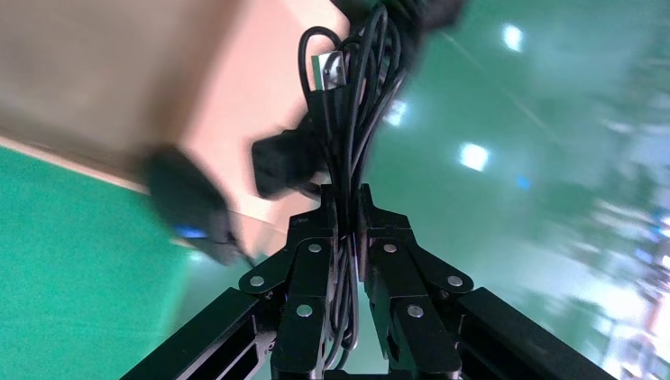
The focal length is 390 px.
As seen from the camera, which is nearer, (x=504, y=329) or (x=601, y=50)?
(x=504, y=329)

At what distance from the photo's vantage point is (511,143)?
0.87m

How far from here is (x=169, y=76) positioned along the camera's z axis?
0.38 m

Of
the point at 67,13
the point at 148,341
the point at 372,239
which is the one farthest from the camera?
the point at 148,341

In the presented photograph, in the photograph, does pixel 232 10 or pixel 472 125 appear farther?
pixel 472 125

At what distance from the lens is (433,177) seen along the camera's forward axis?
710 mm

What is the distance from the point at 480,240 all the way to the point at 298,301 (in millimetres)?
829

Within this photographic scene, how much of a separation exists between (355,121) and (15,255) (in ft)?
1.17

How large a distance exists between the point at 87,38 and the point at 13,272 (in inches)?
8.49

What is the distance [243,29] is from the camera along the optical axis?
37.8cm

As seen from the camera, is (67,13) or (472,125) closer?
(67,13)

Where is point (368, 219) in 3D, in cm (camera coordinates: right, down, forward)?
(1.1, 1.0, 13.0)

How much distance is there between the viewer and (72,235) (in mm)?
358

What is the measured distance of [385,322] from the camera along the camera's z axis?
95 millimetres

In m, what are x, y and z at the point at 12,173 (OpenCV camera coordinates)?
(-0.273, -0.014, 0.322)

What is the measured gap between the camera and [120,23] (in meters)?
0.35

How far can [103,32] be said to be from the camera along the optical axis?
0.34 metres

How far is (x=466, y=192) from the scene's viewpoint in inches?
31.09

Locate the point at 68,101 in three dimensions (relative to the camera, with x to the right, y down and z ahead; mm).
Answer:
(-232, -77, 334)

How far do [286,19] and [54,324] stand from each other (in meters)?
0.38

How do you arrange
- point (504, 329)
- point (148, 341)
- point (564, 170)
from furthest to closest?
point (564, 170) > point (148, 341) > point (504, 329)

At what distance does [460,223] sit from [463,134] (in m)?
0.18

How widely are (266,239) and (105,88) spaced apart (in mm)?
237
